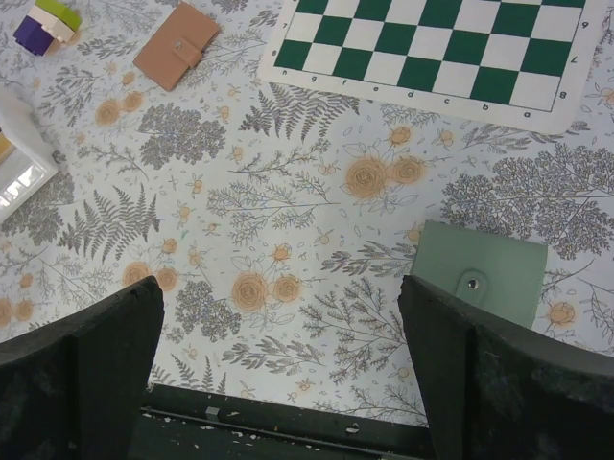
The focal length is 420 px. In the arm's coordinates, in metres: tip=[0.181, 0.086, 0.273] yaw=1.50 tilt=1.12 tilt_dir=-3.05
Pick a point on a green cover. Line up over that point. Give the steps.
Green cover: pixel (463, 256)
Where the gripper would land: (371, 311)
Offset right in the image ≈ 0.086 m
Offset up in the image ≈ 0.046 m
Image right, in the arm's axes = (cos(yaw), sin(yaw)) = (cos(1.50), sin(1.50)) = (0.071, 0.997)
Image up, in the arm's axes = (-sin(yaw), cos(yaw)) = (-0.997, 0.071)
Move = offset right × image right + offset up × image up = 0.086 × (0.071, 0.997) + 0.046 × (-0.997, 0.071) = (-0.040, 0.089) m
Goal = tip + move = (0.181, 0.086) + (-0.040, 0.089) = (0.141, 0.175) m
Length of the move = √((-0.040)² + 0.089²) = 0.098 m
Already lined up (within 0.02 m)? 0.098 ≥ 0.02, so no
